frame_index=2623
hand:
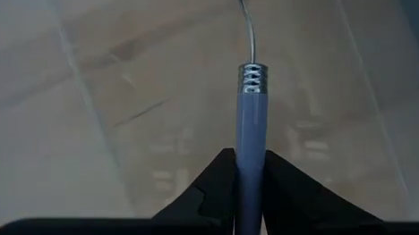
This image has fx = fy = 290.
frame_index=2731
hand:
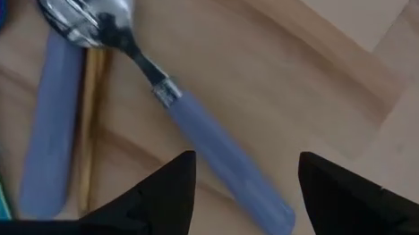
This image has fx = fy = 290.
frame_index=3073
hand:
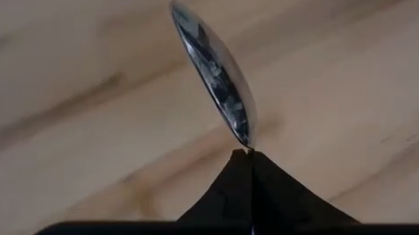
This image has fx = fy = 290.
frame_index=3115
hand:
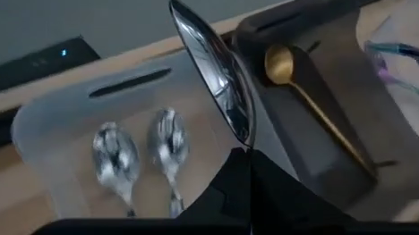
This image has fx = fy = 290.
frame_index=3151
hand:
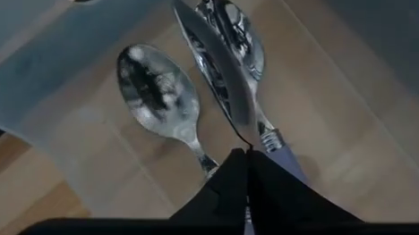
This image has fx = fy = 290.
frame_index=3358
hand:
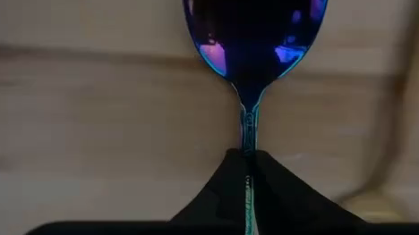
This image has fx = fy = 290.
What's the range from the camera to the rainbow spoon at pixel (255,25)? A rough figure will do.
9 cm
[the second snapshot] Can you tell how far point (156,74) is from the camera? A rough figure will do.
12 cm
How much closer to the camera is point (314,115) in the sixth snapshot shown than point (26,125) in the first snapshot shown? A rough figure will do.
2 cm
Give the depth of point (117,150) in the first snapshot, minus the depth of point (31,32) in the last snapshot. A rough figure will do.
3 cm
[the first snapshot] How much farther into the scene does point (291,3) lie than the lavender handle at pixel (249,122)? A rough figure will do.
3 cm
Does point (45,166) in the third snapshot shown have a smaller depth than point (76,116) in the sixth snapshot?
no
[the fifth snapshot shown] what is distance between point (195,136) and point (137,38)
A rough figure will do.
6 cm
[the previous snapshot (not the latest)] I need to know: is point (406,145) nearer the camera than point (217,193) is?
no
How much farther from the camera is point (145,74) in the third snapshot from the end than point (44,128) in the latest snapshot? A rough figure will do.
9 cm
